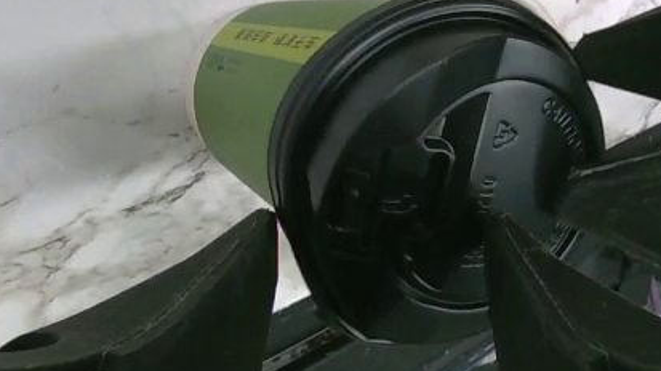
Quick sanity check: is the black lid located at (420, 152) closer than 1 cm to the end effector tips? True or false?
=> false
